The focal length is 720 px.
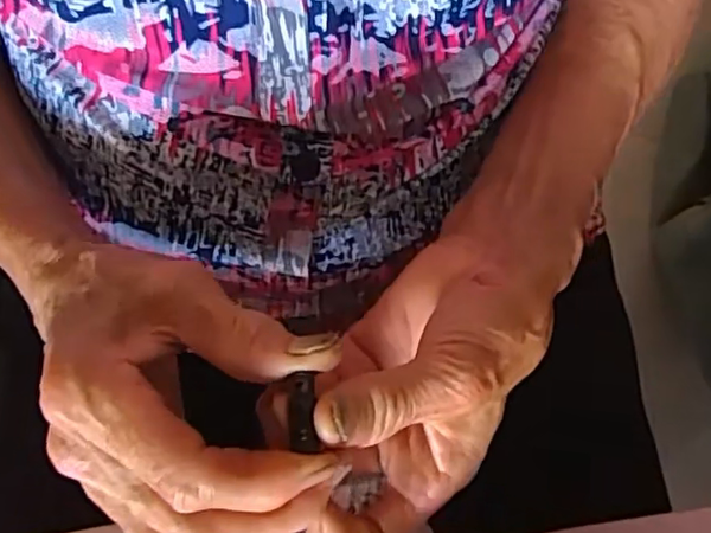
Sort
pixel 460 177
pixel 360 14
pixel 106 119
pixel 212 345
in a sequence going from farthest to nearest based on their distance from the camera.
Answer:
pixel 460 177 → pixel 106 119 → pixel 360 14 → pixel 212 345

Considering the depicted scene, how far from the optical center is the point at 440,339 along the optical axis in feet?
0.827

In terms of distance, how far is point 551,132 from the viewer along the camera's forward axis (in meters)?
0.310

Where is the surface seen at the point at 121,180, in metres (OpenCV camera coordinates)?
(-0.109, -0.040, 0.335)

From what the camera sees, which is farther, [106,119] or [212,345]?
[106,119]

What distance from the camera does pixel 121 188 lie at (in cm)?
33.9

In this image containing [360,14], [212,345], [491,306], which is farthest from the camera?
[360,14]

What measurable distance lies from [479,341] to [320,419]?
0.210 feet

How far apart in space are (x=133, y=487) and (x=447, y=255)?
0.142 meters

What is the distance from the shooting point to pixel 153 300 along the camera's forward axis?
0.236m

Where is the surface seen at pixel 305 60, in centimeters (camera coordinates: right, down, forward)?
(-2.0, -8.0, 27.9)

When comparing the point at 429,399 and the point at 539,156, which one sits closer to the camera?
the point at 429,399

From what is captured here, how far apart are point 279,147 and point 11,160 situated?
0.129m

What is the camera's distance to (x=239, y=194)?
12.64 inches

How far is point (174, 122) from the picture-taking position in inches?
11.69

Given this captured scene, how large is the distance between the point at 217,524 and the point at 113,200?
19.5 centimetres

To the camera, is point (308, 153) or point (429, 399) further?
point (308, 153)

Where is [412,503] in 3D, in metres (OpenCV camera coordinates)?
(0.021, 0.088, 0.264)

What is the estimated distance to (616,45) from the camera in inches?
12.86

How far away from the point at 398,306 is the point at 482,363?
5.1 cm

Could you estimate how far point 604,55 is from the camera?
0.322 meters

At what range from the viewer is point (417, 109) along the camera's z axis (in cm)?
30.4
